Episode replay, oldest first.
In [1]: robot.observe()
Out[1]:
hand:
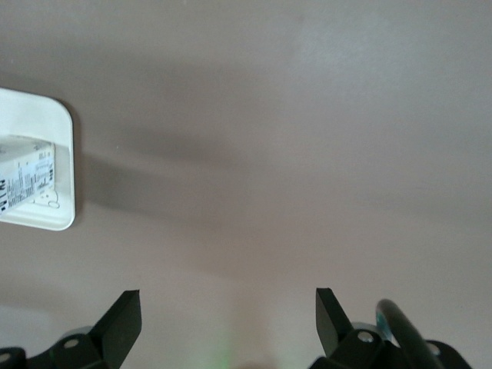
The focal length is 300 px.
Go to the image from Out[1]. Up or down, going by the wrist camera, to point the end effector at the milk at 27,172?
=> Up.
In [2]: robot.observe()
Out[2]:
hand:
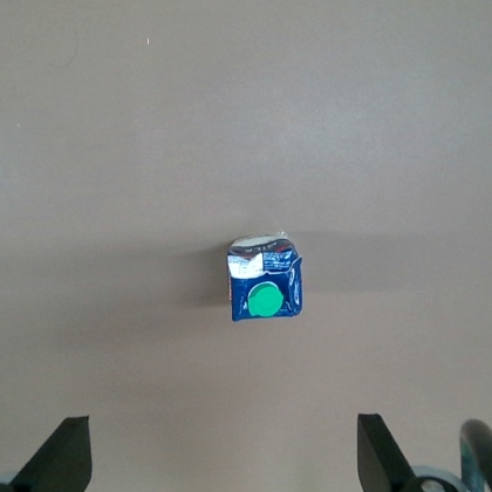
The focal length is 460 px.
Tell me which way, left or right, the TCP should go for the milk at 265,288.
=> Right.
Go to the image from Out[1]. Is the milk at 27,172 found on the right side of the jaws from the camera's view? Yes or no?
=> No.
